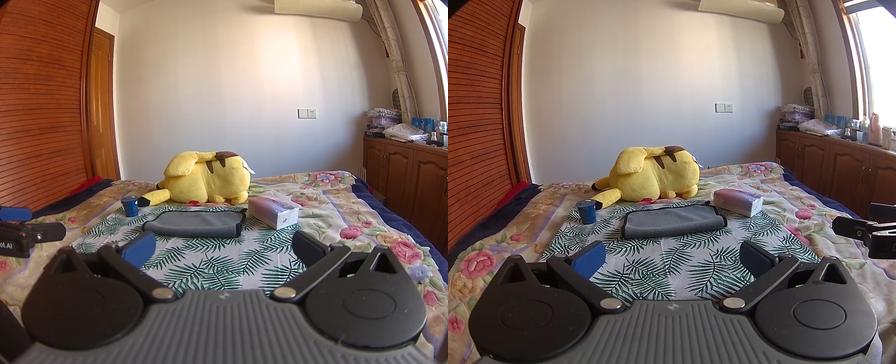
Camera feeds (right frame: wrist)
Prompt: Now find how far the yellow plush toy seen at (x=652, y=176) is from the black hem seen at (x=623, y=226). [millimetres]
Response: My estimate is 339 mm.

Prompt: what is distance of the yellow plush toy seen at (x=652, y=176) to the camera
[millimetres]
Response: Around 855 mm.

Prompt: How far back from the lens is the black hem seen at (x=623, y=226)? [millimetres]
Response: It's 561 mm away.

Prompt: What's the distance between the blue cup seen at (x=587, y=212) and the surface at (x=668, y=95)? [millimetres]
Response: About 1441 mm apart.

